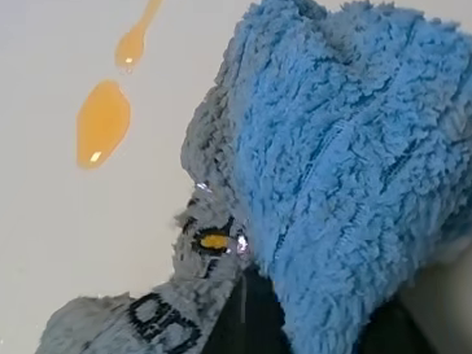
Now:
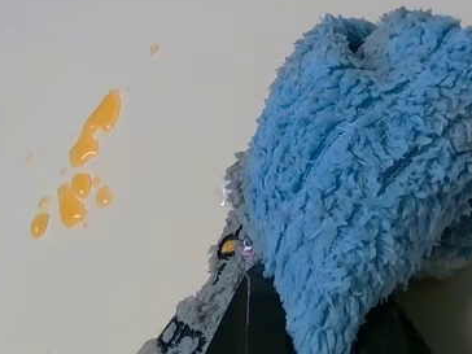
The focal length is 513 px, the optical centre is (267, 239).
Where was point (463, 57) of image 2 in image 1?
moved
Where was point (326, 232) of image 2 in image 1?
moved
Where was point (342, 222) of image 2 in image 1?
moved
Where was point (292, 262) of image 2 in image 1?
moved
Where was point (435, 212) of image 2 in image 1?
moved
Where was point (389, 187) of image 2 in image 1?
moved
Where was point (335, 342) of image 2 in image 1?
moved
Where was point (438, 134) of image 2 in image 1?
moved
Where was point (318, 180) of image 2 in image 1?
moved
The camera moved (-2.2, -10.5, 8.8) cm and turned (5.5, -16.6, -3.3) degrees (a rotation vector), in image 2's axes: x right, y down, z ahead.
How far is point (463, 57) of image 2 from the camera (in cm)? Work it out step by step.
Match in image 1: it moved, so can't triangulate
Depth by eye ≈ 9.5 cm
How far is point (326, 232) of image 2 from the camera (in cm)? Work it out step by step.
Match in image 1: it moved, so can't triangulate
Depth by eye ≈ 9.2 cm
